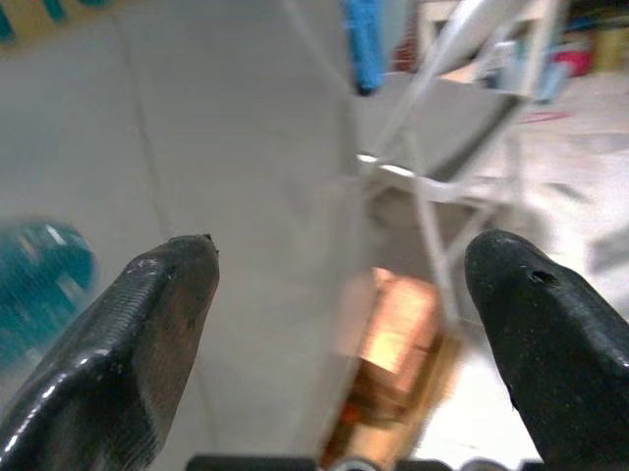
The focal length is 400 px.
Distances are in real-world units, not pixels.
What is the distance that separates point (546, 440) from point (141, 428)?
0.07 metres

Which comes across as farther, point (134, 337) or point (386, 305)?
point (386, 305)

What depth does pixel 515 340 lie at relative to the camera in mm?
80

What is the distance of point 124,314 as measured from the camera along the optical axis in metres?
0.06

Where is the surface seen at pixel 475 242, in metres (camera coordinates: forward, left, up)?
(0.102, -0.041, -0.002)

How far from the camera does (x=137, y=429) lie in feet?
0.21

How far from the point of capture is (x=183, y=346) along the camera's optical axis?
0.258 feet

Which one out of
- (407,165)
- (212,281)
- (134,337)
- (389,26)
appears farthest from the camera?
(389,26)

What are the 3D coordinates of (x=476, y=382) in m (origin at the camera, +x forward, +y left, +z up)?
(0.840, -0.336, -0.309)

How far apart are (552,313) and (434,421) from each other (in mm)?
839

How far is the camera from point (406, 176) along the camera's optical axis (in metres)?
0.71

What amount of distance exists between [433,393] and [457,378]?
107mm

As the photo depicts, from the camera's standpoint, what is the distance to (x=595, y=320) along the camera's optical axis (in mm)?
64

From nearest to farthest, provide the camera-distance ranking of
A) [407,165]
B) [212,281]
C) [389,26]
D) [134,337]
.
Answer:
1. [134,337]
2. [212,281]
3. [407,165]
4. [389,26]

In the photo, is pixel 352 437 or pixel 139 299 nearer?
pixel 139 299

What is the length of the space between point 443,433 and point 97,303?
2.833 ft

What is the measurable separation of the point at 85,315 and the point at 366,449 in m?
0.85

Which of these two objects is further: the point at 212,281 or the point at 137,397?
the point at 212,281

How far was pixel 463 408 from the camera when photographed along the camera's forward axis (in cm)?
81.1

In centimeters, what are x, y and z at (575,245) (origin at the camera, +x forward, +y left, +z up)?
(101.7, -66.2, -2.6)

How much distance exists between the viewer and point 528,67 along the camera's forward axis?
0.84 meters

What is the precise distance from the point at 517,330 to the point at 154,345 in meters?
0.07

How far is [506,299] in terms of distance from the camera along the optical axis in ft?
0.28
